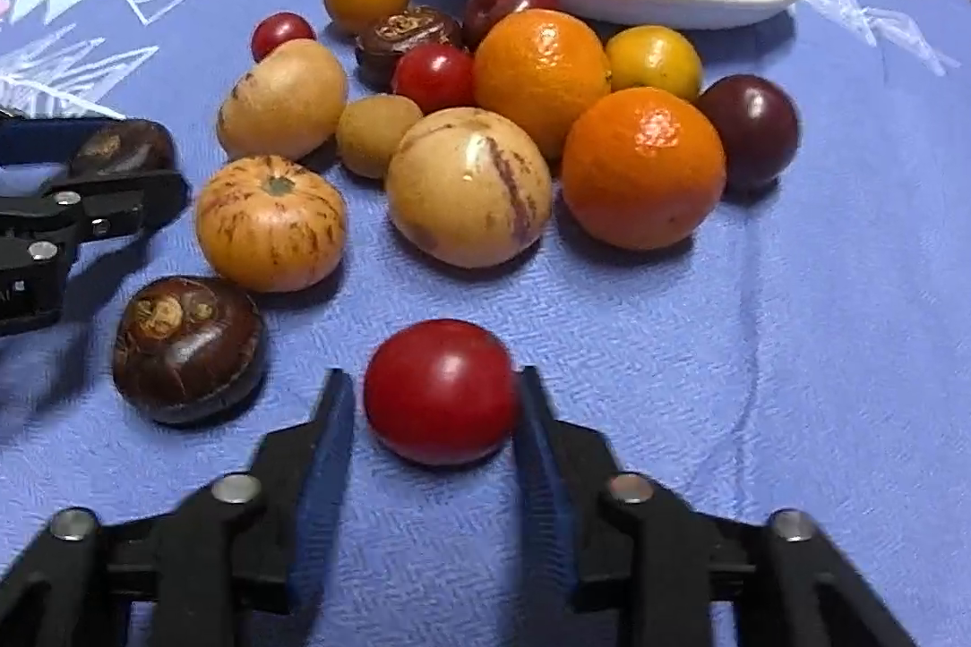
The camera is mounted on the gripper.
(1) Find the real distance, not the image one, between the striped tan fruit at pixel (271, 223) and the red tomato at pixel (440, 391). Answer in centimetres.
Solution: ~5.8 cm.
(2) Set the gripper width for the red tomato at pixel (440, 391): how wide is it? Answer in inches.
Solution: ~1.2 in.
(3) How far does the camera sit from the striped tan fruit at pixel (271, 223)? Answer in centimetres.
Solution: ~12.8 cm.
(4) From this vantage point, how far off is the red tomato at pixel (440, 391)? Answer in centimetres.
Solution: ~10.2 cm.
